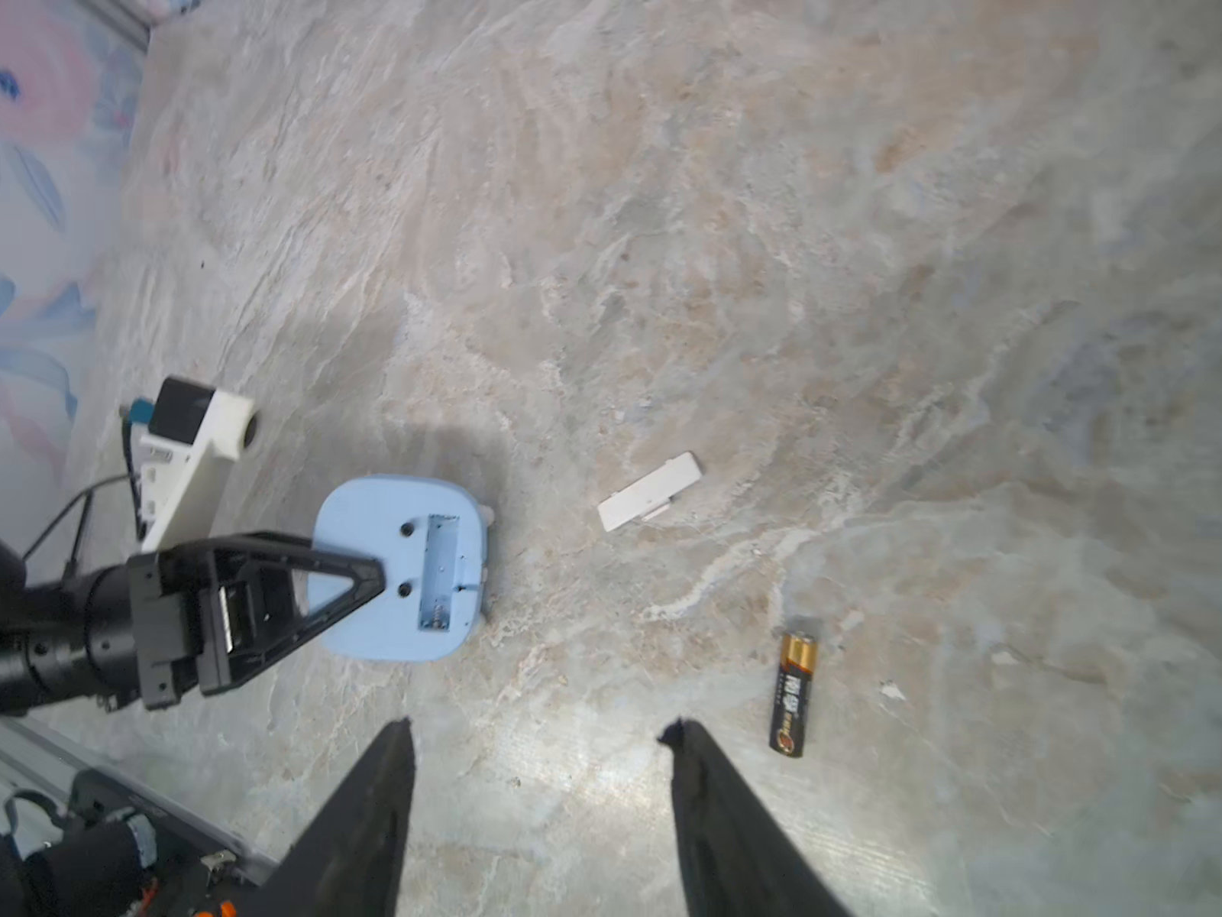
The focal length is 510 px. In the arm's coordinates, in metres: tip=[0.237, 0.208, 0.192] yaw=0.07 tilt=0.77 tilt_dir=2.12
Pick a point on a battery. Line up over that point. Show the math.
Battery: at (800, 647)
Where the gripper would land: (703, 642)
Offset right in the picture ≈ 0.044 m
Offset up in the picture ≈ 0.001 m
Picture right, in the arm's axes = (cos(yaw), sin(yaw)) = (cos(0.07), sin(0.07)) = (0.998, 0.070)
Picture up, in the arm's axes = (-sin(yaw), cos(yaw)) = (-0.070, 0.998)
Move = offset right × picture right + offset up × picture up = 0.044 × (0.998, 0.070) + 0.001 × (-0.070, 0.998) = (0.044, 0.004) m
Target = tip + move = (0.237, 0.208) + (0.044, 0.004) = (0.281, 0.212) m
Length of the move = √(0.044² + 0.004²) = 0.044 m
Lined up before moving (within 0.02 m)? 0.044 ≥ 0.02, so no
